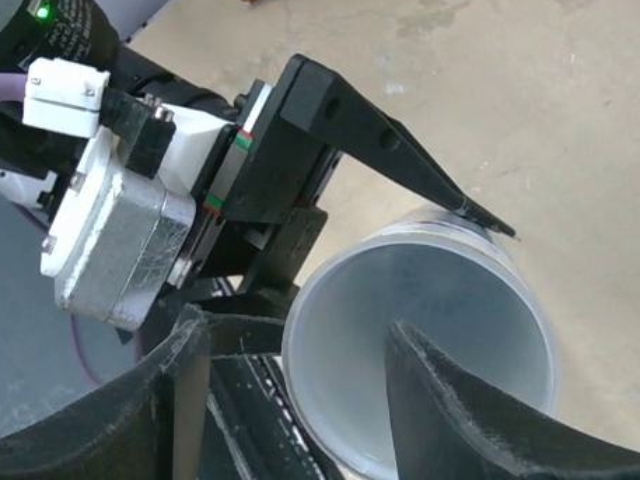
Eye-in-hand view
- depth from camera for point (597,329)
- 46.9 cm
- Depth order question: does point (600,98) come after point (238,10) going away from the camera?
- no
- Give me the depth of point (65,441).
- 7.4 cm
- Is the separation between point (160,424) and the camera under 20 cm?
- yes
